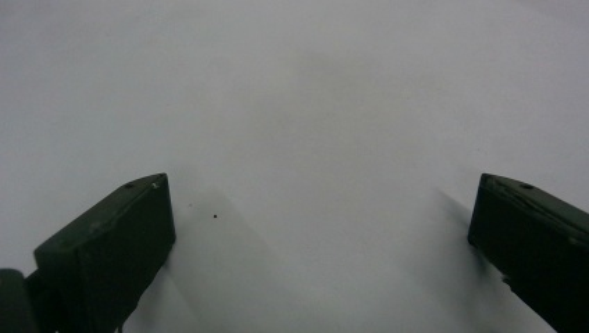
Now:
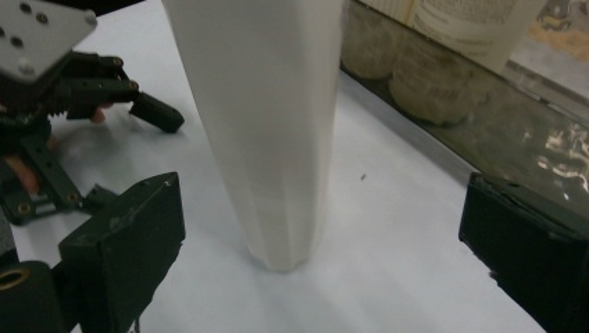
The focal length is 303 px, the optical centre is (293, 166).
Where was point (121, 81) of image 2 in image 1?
out of view
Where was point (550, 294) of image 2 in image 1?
on the gripper
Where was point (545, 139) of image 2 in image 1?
out of view
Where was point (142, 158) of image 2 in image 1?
out of view
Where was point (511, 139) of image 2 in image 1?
out of view
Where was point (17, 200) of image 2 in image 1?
moved
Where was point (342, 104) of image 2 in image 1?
out of view
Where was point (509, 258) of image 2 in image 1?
on the gripper
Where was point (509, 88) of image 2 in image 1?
out of view
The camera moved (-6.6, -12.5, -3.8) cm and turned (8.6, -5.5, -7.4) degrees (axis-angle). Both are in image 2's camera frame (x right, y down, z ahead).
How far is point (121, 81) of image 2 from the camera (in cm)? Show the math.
Same point in image 1: out of view, so can't triangulate
Depth by eye ≈ 23.3 cm
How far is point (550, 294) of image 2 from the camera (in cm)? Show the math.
Same point in image 1: it moves with the camera, so can't triangulate
Depth by eye ≈ 6.3 cm
